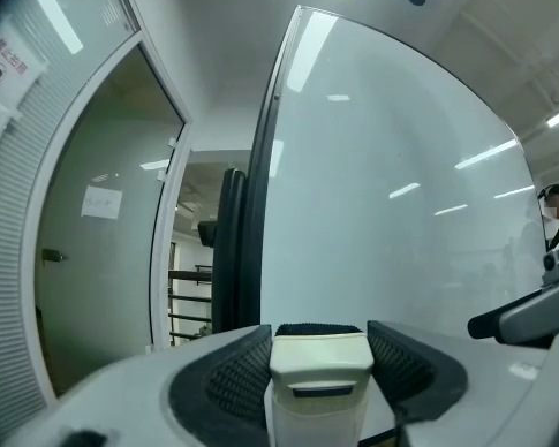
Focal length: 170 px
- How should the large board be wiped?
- Gently, with light even pressure
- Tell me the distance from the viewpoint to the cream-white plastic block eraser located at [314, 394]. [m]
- About 0.057 m.
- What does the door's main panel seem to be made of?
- It seems to be made of frosted glass.
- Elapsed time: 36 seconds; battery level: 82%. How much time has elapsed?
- 36 seconds have elapsed.
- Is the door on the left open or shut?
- The door on the left looks shut.
